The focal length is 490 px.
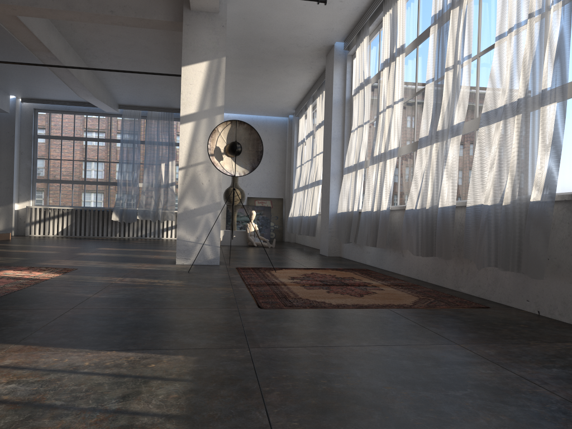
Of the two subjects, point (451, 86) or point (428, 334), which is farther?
point (451, 86)

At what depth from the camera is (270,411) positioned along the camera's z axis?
161 centimetres

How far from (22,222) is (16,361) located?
47.3 feet

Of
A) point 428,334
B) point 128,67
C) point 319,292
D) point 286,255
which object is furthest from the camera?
point 128,67

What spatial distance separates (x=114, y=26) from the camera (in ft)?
28.5

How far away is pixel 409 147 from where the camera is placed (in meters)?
6.39

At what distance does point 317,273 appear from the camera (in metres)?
6.04

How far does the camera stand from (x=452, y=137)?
4785mm

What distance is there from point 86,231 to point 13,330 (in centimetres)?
1292

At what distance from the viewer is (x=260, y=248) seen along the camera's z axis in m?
11.2

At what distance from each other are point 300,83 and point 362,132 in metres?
4.36

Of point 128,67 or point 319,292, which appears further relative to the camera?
point 128,67

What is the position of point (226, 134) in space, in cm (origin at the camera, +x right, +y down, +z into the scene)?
(-105, -118, 643)

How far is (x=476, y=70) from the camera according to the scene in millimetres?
4824

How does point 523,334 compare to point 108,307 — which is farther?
point 108,307

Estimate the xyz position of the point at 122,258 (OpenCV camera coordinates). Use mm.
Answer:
(-2793, 499, 7467)

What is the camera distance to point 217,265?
6.74m

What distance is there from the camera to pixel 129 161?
49.1 feet

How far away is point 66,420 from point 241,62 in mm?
9876

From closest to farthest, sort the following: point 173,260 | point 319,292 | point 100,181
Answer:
point 319,292 → point 173,260 → point 100,181

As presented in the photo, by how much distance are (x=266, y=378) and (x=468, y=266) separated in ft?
10.4

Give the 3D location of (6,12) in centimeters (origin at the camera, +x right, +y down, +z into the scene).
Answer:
(-408, -289, 671)

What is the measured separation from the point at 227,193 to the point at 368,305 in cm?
918
